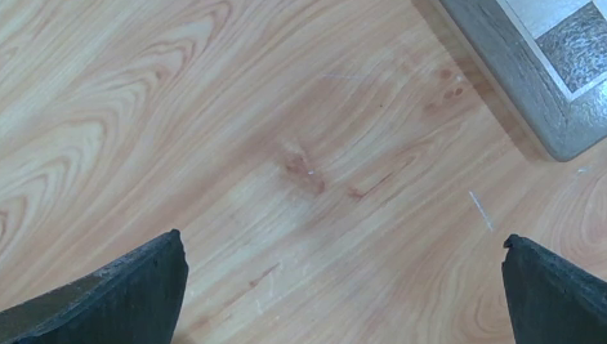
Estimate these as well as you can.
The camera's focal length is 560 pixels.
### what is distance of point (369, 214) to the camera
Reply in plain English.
The image puts point (369, 214) at a depth of 295 mm.

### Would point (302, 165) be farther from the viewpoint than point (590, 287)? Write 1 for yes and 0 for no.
1

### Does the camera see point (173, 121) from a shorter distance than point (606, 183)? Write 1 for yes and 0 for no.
0

